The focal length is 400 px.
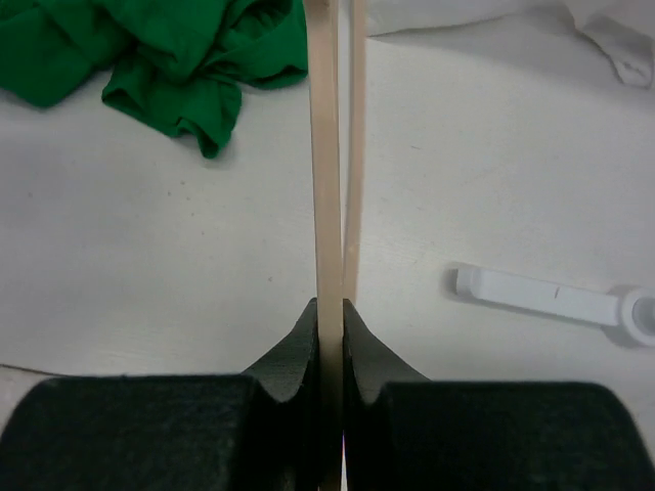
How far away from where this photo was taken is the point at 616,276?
1.337 feet

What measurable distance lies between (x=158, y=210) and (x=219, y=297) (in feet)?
0.33

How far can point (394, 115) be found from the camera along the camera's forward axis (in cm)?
41.3

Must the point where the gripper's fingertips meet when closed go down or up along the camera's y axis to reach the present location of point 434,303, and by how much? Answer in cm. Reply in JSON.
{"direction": "down", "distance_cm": 3.1}

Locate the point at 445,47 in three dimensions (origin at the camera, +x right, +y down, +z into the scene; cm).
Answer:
(11.9, -22.2, 43.3)

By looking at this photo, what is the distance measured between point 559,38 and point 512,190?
197mm

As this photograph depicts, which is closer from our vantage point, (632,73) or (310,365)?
(310,365)

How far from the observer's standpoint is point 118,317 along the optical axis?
35.1cm

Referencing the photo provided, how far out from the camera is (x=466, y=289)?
1.193 feet

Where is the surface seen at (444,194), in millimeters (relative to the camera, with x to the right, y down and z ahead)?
(109, -57, 403)

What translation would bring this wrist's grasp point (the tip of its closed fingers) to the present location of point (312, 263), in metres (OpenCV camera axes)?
(-0.020, -0.007, 0.228)

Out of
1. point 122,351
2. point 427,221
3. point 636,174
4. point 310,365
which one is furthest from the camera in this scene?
point 636,174

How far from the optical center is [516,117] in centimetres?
42.7

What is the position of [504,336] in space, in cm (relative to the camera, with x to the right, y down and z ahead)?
(16.2, 8.1, 38.4)

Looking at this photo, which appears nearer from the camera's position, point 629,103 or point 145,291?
point 145,291

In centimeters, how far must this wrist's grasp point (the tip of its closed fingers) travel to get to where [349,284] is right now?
22.5

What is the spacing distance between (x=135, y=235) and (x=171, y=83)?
0.14 metres

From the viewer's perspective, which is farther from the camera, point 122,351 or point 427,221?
point 427,221

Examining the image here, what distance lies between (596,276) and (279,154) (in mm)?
341

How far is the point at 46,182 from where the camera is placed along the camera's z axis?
0.36 metres

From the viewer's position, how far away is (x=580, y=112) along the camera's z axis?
17.18 inches

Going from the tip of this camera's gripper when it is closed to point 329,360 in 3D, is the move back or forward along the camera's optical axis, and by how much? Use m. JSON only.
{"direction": "back", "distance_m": 0.042}

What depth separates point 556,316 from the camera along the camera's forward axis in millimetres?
390

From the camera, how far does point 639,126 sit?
17.37 inches

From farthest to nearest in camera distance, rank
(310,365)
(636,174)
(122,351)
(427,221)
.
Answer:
(636,174) → (427,221) → (122,351) → (310,365)

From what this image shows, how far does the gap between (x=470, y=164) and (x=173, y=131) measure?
0.29 meters

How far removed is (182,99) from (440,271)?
29.1 centimetres
